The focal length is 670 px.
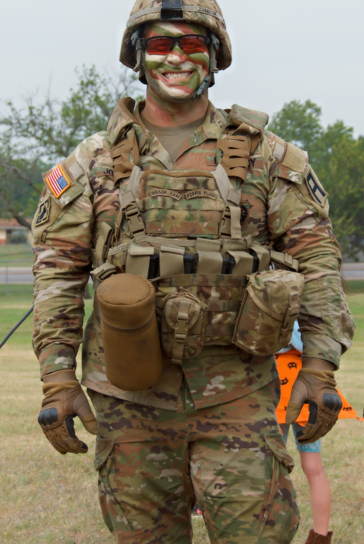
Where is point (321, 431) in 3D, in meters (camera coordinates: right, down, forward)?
(0.53, 0.61, 2.55)

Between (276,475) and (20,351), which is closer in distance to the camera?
(276,475)

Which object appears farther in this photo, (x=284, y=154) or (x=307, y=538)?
(x=307, y=538)

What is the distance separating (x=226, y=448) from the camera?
249 cm

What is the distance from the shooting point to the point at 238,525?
7.93 feet

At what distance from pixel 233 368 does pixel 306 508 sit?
97.6 inches

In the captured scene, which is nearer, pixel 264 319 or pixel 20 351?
pixel 264 319

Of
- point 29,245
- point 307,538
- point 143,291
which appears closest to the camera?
point 143,291

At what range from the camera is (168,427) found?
2545 millimetres

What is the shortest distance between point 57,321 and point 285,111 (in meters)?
68.5

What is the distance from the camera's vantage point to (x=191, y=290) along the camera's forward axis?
2501mm

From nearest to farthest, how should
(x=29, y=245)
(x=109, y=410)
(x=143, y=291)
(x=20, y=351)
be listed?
(x=143, y=291)
(x=109, y=410)
(x=20, y=351)
(x=29, y=245)

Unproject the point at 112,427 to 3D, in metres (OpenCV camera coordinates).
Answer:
(-0.27, 0.61, 2.62)

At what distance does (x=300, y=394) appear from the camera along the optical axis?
2574 mm

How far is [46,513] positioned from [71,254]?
2434 millimetres

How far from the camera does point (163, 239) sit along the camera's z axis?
2.54 meters

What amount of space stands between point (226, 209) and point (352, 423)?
534 centimetres

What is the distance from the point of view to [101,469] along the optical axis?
261cm

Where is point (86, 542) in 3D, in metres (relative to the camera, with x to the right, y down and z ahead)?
(-0.58, 1.65, 4.11)

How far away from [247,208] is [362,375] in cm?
894

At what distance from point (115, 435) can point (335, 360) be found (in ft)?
2.99

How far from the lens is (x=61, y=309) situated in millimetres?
2749

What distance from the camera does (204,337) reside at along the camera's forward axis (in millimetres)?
2478
